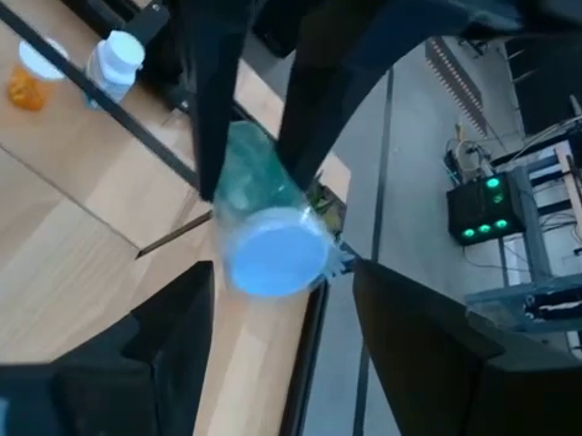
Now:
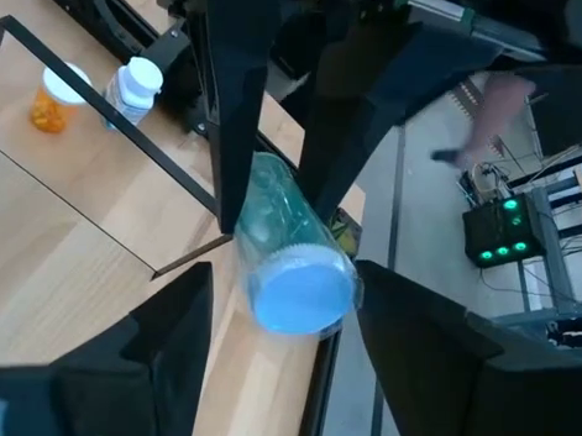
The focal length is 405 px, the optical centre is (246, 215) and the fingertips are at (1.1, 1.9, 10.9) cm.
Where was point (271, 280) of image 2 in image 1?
[246, 242]
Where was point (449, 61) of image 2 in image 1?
[424, 25]
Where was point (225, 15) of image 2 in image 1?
out of view
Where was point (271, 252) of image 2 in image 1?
[247, 215]
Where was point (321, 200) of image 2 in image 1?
[299, 168]
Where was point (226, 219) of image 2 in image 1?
[205, 186]
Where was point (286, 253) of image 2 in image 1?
[262, 215]
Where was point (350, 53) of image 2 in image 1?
[327, 19]
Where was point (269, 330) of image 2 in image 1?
[245, 296]
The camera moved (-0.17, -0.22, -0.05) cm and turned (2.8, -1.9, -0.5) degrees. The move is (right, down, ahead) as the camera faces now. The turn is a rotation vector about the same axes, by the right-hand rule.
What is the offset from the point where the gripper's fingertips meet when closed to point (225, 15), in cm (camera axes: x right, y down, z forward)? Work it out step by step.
In image 1: out of view, so can't triangulate
Depth: about 10.2 cm
Right of the camera = (x - centre x) * depth / focal length = (225 - 246) * 10.2 / 405 = -0.5 cm
Down from the camera = (y - centre y) * depth / focal length = (15 - 215) * 10.2 / 405 = -5.0 cm
Offset = (right, down, depth) - fingertips = (-0.5, -5.0, 10.2) - (1.1, 1.9, 10.9) = (-1.6, -6.9, -0.7) cm
Between the fingers? no
